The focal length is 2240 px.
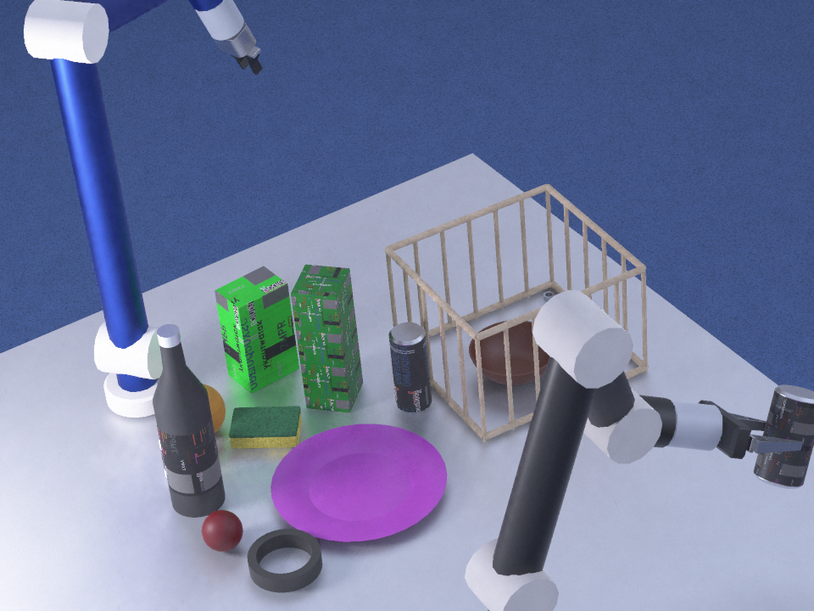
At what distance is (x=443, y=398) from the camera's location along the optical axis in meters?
3.29

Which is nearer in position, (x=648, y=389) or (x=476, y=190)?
(x=648, y=389)

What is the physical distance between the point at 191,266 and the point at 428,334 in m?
1.99

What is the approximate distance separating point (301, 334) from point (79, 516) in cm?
40.7

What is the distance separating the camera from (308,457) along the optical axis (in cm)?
320.1

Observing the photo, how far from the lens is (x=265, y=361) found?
3331 millimetres

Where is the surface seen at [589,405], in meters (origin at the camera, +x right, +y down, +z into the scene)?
(0.215, 0.117, 2.636)

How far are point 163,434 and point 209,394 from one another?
0.637ft

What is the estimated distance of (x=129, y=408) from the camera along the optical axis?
10.850 ft

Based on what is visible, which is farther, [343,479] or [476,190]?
[476,190]

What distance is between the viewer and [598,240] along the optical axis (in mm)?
5127

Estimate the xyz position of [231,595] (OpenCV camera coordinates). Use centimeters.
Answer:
(-23.6, 38.8, 300.4)

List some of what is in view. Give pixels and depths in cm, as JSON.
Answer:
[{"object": "can", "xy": [410, 367], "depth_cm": 322.2}, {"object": "box", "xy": [257, 329], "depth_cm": 329.1}]

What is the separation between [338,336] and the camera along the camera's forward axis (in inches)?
126.19

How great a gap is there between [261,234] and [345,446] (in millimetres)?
2086

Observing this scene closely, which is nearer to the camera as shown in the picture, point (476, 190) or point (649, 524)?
point (649, 524)

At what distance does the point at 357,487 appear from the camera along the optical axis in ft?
10.34

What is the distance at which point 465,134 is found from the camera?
217.75 inches
